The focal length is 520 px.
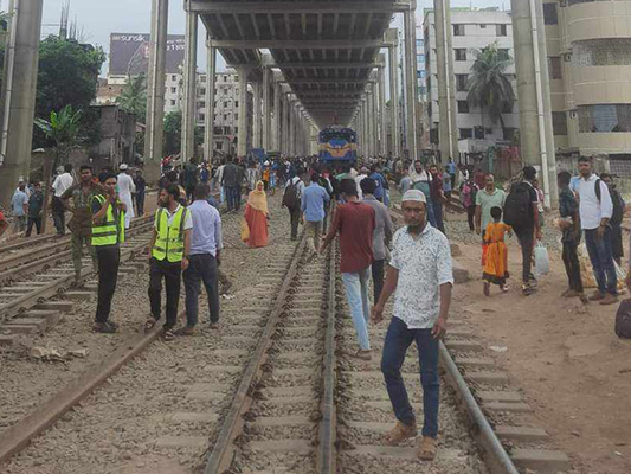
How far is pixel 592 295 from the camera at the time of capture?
7584 millimetres

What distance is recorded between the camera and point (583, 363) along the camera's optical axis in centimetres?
577

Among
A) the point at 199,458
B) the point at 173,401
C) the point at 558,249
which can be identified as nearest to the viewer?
the point at 199,458

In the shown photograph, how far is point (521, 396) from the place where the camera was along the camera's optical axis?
16.1 ft

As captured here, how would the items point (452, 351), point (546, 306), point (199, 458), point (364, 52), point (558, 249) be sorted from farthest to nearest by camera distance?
1. point (364, 52)
2. point (558, 249)
3. point (546, 306)
4. point (452, 351)
5. point (199, 458)

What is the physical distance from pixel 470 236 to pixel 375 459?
12.5 meters

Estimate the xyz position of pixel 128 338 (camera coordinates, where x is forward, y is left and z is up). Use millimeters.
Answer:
(6256, 2290, -1238)

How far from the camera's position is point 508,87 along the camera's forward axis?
145ft

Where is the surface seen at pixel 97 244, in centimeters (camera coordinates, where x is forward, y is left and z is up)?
(624, 266, -9)

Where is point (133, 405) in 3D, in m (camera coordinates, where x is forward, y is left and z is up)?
(4.47, 1.59, -1.47)

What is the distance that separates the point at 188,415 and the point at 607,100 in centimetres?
3193

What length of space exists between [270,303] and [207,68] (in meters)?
37.7

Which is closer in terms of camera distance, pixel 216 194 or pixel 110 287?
pixel 110 287

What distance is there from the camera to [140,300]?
8173mm

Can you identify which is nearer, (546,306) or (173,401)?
(173,401)

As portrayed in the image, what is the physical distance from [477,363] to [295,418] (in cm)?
242

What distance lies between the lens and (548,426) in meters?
4.37

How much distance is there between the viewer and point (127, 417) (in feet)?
13.9

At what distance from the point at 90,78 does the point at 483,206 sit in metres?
34.7

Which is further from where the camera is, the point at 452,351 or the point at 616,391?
the point at 452,351

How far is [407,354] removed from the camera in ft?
19.5

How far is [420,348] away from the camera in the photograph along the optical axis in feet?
12.0

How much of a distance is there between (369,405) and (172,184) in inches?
143
